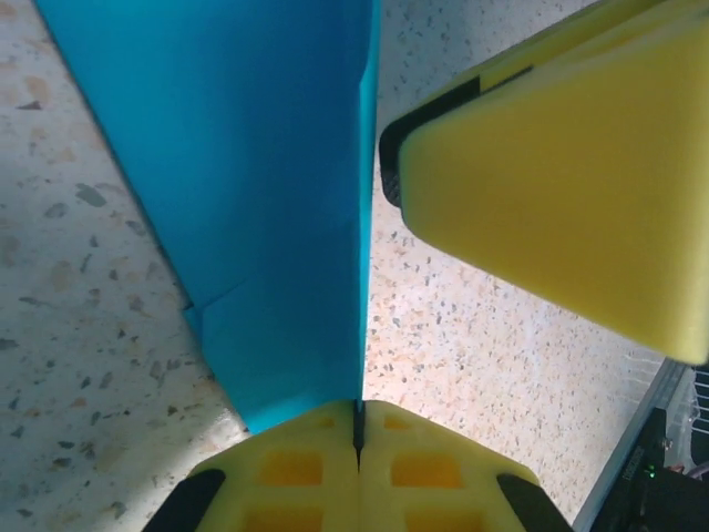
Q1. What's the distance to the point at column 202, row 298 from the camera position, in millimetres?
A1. About 92 millimetres from the camera.

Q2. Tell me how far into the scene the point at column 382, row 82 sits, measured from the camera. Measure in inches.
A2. It's roughly 4.9 inches from the lens.

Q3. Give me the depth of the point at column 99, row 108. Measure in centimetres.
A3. Approximately 7.5 centimetres.

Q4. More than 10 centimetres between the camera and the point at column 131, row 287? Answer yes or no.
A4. No.

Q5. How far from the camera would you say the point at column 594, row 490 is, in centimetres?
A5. 31.4 centimetres, roughly.

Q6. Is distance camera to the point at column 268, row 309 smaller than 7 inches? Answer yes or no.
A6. Yes.

